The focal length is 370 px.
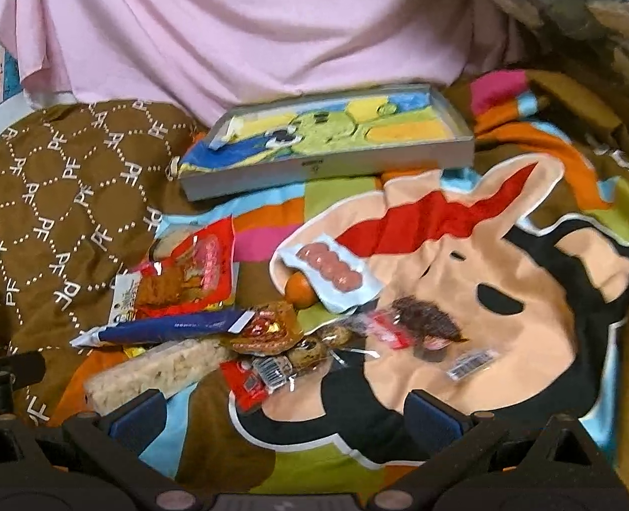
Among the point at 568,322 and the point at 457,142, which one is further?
the point at 457,142

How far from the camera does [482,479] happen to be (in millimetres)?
54

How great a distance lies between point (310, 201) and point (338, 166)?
0.166 ft

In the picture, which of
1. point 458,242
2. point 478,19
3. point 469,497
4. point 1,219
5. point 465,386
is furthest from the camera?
point 478,19

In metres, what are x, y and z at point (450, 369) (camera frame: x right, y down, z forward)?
(0.085, 0.067, 0.210)

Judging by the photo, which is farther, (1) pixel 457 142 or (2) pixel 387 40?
(2) pixel 387 40

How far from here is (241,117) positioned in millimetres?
614

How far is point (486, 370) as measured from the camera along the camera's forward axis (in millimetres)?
201

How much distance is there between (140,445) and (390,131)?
49.2cm

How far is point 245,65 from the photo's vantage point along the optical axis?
1.871 ft

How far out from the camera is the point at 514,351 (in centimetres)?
20.3

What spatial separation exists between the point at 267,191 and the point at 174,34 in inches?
15.29

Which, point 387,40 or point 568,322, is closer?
point 568,322

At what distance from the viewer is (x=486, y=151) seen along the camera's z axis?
39.6 cm

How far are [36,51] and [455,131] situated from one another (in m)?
0.779

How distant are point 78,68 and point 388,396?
28.90 inches

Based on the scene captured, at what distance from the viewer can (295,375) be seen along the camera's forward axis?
245mm

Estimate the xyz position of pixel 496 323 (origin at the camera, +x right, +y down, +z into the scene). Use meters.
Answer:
(0.124, 0.042, 0.227)

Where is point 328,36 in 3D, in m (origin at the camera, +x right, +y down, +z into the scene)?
(0.030, -0.371, 0.549)

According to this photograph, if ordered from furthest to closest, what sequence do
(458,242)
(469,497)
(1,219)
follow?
(1,219) > (458,242) > (469,497)

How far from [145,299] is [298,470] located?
0.226m

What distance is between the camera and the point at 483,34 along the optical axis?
53.2cm

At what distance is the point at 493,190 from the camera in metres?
0.357
